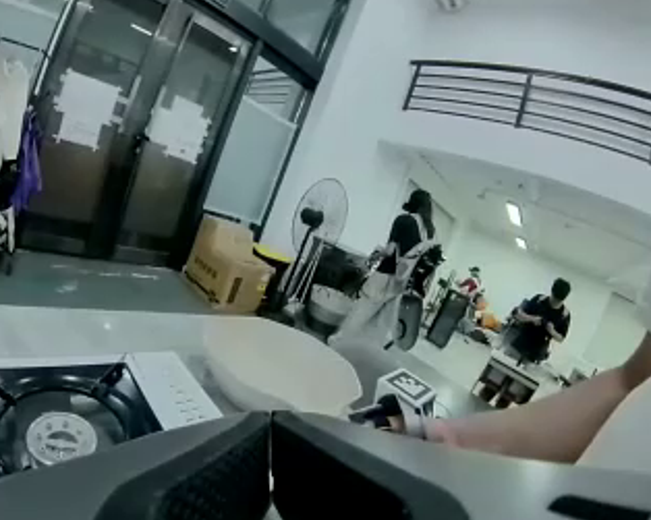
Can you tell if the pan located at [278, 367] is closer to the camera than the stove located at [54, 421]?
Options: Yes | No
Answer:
No
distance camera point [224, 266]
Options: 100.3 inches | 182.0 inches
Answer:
100.3 inches
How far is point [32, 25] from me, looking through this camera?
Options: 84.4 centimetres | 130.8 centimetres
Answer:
130.8 centimetres
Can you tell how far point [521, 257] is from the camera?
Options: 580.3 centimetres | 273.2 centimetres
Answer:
580.3 centimetres
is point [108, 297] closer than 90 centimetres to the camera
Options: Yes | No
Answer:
No
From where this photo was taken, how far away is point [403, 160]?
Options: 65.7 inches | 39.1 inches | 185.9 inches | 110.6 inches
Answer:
185.9 inches
